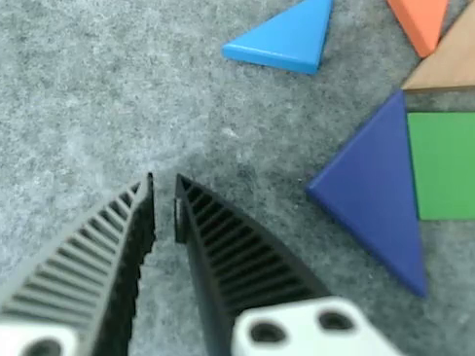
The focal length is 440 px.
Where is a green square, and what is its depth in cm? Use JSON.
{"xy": [462, 164], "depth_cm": 14.9}
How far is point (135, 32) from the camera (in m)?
0.17
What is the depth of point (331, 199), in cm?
14.6
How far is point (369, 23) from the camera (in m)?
0.17
